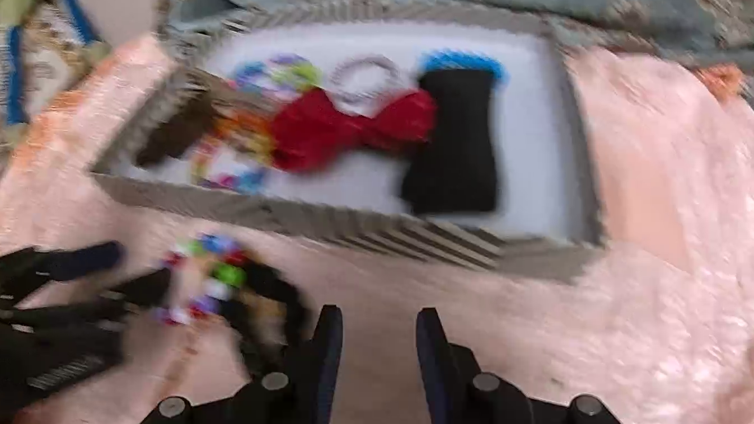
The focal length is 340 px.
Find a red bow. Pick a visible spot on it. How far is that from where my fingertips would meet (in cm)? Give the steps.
Where the fingertips would meet: at (377, 322), depth ≈ 12.9 cm
Red bow: at (310, 132), depth ≈ 17.4 cm
Forward = object depth - fingertip depth = 17.4 - 12.9 = 4.5 cm
Right of the fingertips ≈ -3.5 cm
Down from the fingertips ≈ -8.7 cm
Straight-line distance = √(forward² + right² + down²) = √(4.5² + (-3.5)² + (-8.7)²) = 10.4 cm
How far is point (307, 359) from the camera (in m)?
0.087
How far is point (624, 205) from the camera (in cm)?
15.5
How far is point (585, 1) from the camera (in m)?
0.233
